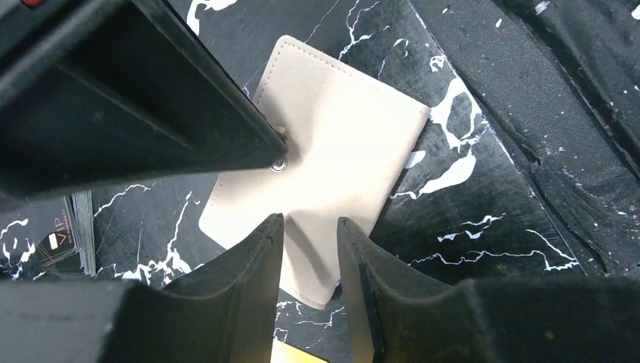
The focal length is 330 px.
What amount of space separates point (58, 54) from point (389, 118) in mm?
111

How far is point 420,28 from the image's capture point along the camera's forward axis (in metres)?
0.140

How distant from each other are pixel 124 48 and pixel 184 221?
5.49 inches

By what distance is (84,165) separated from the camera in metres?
0.095

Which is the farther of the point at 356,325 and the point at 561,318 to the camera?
the point at 356,325

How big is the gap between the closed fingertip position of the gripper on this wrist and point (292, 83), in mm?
66

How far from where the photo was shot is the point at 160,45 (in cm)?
8.5

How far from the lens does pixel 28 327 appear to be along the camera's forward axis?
1.20 inches

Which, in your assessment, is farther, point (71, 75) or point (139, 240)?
point (139, 240)

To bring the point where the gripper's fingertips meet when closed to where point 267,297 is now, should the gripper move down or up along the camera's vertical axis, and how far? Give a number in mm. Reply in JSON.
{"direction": "down", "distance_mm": 18}

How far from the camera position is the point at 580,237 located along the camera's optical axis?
12.9cm

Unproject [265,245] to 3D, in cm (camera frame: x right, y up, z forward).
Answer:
(-1.6, -1.9, 10.5)

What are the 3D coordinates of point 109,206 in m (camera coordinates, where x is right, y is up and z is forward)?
(-0.150, -0.016, 0.237)

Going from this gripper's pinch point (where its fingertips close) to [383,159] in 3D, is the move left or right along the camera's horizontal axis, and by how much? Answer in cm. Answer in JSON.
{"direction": "right", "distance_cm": 3.2}

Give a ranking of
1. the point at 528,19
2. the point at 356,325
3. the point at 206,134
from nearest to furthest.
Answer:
the point at 356,325 < the point at 206,134 < the point at 528,19

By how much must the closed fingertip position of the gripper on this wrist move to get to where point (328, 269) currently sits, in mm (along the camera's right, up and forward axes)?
(9, -23, 5)

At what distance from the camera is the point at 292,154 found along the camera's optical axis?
0.155 metres

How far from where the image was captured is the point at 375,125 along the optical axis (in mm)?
140

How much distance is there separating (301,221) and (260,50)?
95mm

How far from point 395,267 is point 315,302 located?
0.080 meters

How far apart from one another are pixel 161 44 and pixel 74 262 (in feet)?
0.749

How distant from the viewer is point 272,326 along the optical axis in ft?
0.376

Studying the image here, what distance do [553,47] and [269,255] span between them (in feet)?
0.445

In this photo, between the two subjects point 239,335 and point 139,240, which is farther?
point 139,240

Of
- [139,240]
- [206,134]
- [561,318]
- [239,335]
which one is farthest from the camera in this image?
[139,240]

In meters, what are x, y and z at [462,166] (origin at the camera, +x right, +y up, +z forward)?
(0.062, 0.007, 0.135)

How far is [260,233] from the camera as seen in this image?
0.384ft
